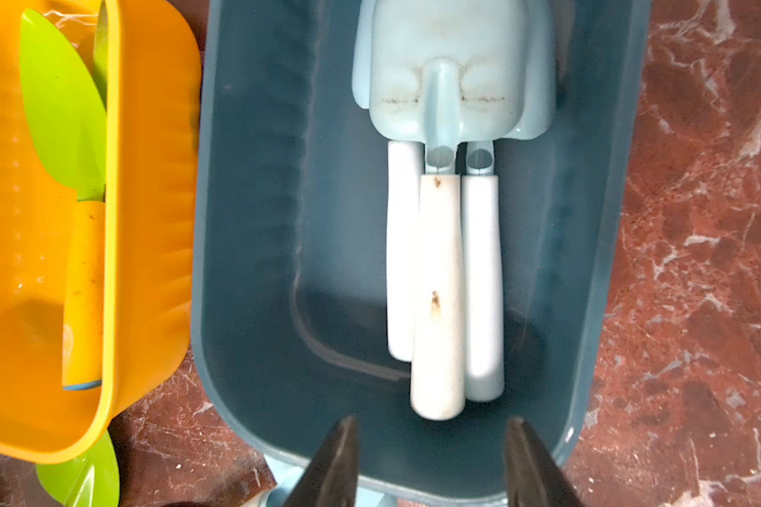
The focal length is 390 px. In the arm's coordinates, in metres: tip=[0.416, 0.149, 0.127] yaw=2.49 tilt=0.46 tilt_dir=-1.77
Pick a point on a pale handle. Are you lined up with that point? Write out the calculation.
Pale handle: at (439, 328)
Where the gripper would land: (475, 312)
Gap right in the picture ≈ -0.013 m
Gap up in the picture ≈ -0.003 m
Picture right, in the arm's axes = (cos(yaw), sin(yaw)) = (cos(2.49), sin(2.49)) = (-0.795, 0.606)
Picture up, in the arm's axes = (-sin(yaw), cos(yaw)) = (-0.606, -0.795)
Move = gap right · picture right + gap up · picture up = -0.013 · (-0.795, 0.606) + (-0.003) · (-0.606, -0.795) = (0.012, -0.005) m
Goal = tip + move = (0.416, 0.149) + (0.012, -0.005) = (0.428, 0.144) m
Distance to move = √(0.012² + (-0.005)²) = 0.013 m
Lined up (within 0.02 m)? 0.013 < 0.02, so yes
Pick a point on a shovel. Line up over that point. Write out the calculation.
Shovel: at (81, 482)
Where the gripper would land: (475, 312)
Gap right in the picture ≈ -0.268 m
Gap up in the picture ≈ -0.133 m
Picture right, in the arm's axes = (cos(yaw), sin(yaw)) = (cos(2.49), sin(2.49)) = (-0.795, 0.606)
Picture up, in the arm's axes = (-sin(yaw), cos(yaw)) = (-0.606, -0.795)
Move = gap right · picture right + gap up · picture up = -0.268 · (-0.795, 0.606) + (-0.133) · (-0.606, -0.795) = (0.294, -0.057) m
Goal = tip + move = (0.416, 0.149) + (0.294, -0.057) = (0.710, 0.092) m
Distance to move = √(0.294² + (-0.057)²) = 0.299 m
Lined up to begin with (within 0.02 m)? 0.299 ≥ 0.02, so no
